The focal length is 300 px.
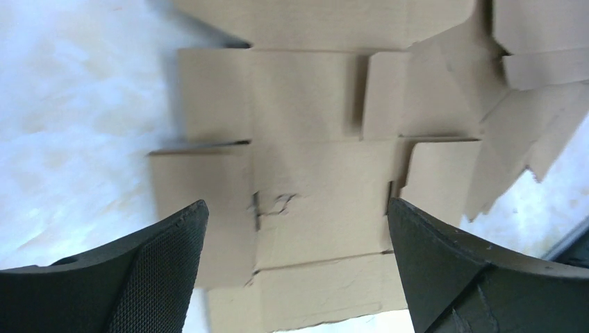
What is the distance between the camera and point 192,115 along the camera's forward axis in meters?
0.185

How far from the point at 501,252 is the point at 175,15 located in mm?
204

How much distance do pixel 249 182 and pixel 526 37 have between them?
25.2 centimetres

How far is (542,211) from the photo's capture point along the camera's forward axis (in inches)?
13.64

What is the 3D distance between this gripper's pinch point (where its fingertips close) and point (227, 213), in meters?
0.074

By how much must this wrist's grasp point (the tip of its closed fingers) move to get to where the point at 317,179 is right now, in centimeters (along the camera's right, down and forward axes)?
(1.4, -1.0, 7.5)

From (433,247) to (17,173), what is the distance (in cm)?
21.8

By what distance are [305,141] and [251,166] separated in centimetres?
4.2

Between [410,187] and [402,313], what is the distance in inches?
5.63

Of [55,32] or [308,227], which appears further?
[308,227]

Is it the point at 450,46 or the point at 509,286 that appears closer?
the point at 509,286

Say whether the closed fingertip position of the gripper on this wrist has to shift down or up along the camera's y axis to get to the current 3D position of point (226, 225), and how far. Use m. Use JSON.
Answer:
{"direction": "down", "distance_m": 0.021}

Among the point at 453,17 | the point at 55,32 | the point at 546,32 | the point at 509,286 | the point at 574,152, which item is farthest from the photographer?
the point at 574,152

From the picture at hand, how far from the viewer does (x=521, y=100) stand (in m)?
0.260

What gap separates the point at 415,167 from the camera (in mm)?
227

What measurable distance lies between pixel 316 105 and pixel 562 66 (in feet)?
0.772

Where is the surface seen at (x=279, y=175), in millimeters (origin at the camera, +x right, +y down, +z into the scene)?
(-14, 6, 215)

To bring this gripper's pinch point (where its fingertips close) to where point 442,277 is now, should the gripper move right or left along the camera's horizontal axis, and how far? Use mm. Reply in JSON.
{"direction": "right", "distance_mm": 44}

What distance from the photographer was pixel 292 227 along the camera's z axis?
23.5 cm

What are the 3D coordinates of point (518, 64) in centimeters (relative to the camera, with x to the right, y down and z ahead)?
(18.0, -8.4, 24.4)

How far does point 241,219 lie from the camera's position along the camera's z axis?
0.208 m

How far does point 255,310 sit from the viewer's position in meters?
0.237

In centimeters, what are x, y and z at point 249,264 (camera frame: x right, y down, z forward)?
(-3.7, 7.3, 22.2)

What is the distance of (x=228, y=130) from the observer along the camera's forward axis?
19.4cm

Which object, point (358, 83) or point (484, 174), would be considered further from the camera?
point (484, 174)

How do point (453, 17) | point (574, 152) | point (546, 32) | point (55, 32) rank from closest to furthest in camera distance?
point (55, 32)
point (453, 17)
point (546, 32)
point (574, 152)

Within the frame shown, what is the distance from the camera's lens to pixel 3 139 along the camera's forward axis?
0.540 feet
